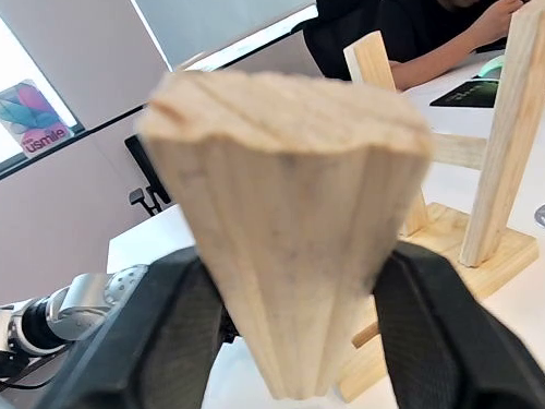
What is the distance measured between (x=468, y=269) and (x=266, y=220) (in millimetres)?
314

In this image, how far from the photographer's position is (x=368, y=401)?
10.47 inches

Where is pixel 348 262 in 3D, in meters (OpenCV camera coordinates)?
(0.017, 0.013, 0.074)

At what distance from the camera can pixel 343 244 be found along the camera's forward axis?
0.07 meters

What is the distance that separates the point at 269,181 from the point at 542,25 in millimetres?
193

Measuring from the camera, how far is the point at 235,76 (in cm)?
6.8

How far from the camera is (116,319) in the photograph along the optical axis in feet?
0.20

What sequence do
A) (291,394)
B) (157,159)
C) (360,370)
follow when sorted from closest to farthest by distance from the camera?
(157,159) → (291,394) → (360,370)

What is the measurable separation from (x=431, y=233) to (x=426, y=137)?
1.155 ft

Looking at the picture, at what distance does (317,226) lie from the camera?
66mm

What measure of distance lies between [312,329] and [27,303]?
16.87 inches

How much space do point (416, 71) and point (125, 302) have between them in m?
1.03

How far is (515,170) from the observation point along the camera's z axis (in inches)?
9.13

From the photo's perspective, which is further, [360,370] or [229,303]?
[360,370]

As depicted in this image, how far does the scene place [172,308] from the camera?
2.48 inches

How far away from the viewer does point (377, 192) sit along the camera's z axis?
63 millimetres

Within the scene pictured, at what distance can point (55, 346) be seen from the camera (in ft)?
1.22

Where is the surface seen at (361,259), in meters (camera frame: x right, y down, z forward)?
(0.020, 0.013, 0.074)

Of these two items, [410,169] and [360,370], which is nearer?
[410,169]

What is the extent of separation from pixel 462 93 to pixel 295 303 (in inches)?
33.53

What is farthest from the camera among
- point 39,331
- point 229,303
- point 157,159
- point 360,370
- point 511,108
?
point 39,331

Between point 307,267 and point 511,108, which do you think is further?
point 511,108

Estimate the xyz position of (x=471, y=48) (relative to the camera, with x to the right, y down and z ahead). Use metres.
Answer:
(0.518, -0.403, 0.884)
